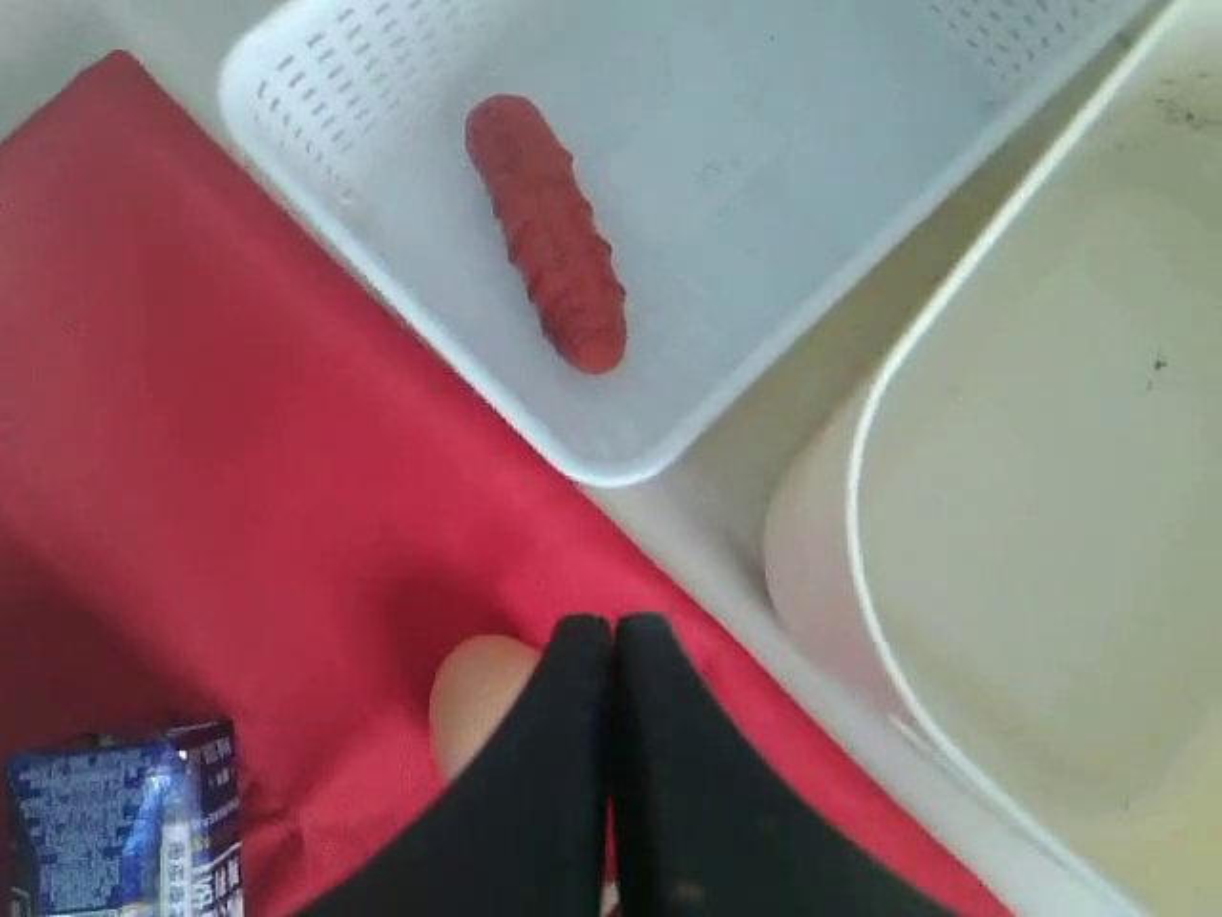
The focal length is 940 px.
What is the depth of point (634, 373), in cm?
30.2
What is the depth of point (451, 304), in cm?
30.4
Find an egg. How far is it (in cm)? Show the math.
Position in the image: (482, 679)
Edge pixels: (433, 746), (509, 639)
Span in the image = sqrt((509 - 433)^2 + (746 - 639)^2) = 131 px
Physical span: about 3.5 cm
Distance from the camera = focal length * physical span / span in the image = 940 * 3.5 / 131 = 25.1 cm
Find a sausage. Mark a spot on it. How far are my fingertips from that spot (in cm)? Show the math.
Where the fingertips would meet: pixel (619, 685), depth: about 12.0 cm
Sausage: pixel (558, 249), depth: about 28.5 cm
Forward = object depth - fingertip depth = 28.5 - 12.0 = 16.5 cm
Right of the fingertips: about -1.6 cm
Down from the fingertips: about -8.6 cm
Straight-line distance = sqrt(forward^2 + right^2 + down^2) = sqrt(16.5^2 + (-1.6)^2 + (-8.6)^2) = 18.7 cm
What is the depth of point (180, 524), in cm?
28.9
